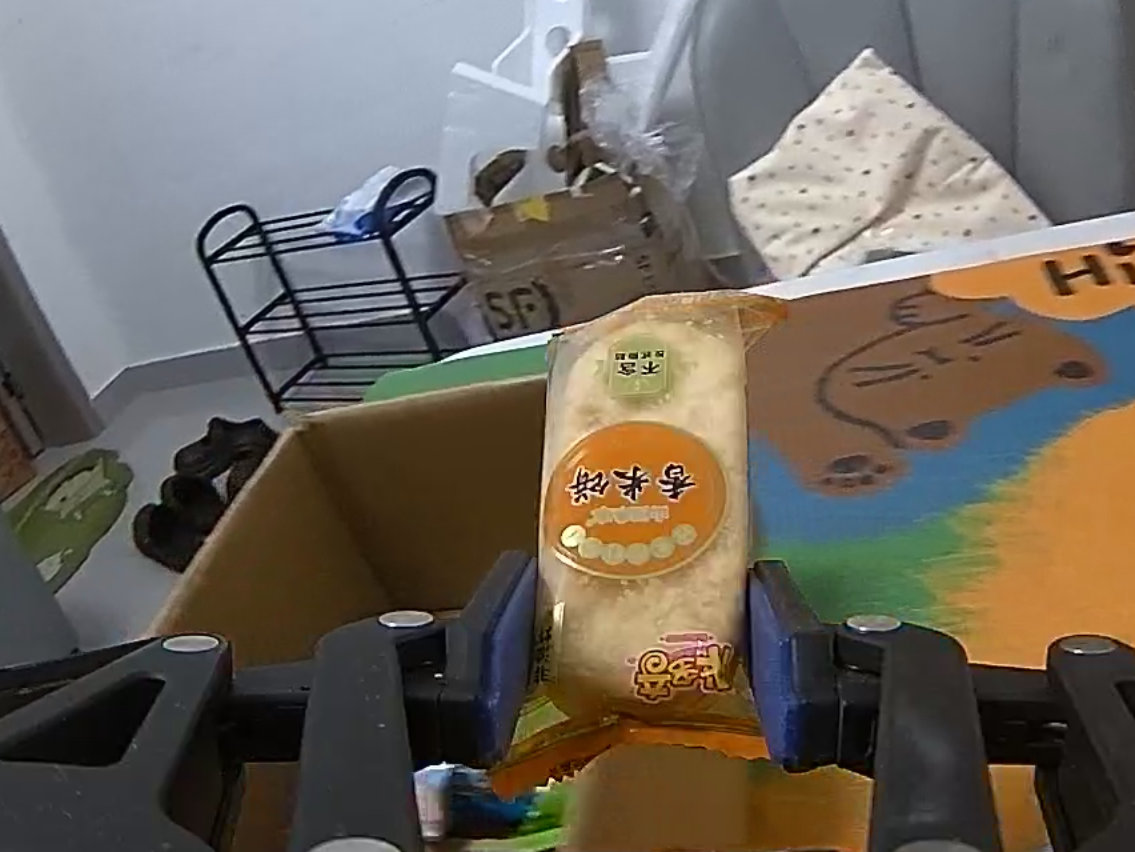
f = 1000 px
The orange label at pixel [637, 496] sits, compared with the box at pixel [378, 508], to the right in the photo.
the box at pixel [378, 508] is the destination; in depth from the camera, the orange label at pixel [637, 496] goes farther
